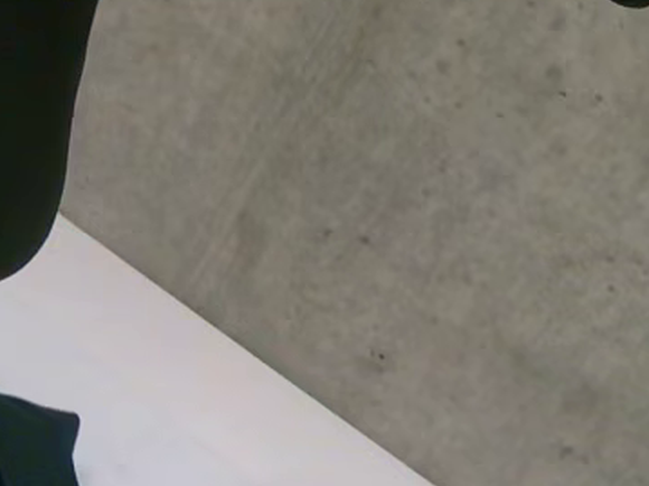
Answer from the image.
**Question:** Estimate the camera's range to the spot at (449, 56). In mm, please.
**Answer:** 663 millimeters

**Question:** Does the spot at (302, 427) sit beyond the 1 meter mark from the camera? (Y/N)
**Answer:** N

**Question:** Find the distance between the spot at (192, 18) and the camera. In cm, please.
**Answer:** 74.2 centimeters

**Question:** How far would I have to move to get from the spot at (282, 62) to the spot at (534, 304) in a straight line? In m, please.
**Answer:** 0.345 meters

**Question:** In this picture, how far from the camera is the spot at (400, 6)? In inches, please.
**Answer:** 26.4 inches

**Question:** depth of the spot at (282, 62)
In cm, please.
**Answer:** 71.7 centimeters

